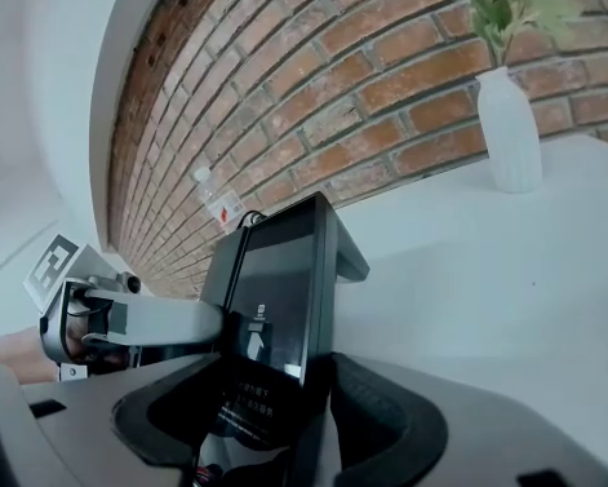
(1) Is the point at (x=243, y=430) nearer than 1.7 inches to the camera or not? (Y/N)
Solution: N
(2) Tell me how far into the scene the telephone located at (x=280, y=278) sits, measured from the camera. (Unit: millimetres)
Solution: 112 millimetres
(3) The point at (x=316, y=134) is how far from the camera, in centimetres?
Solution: 35.8 centimetres
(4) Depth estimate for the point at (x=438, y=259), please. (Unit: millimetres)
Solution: 224 millimetres
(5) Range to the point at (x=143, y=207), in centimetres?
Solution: 79.6 centimetres
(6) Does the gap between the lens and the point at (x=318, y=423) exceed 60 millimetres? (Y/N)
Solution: Y
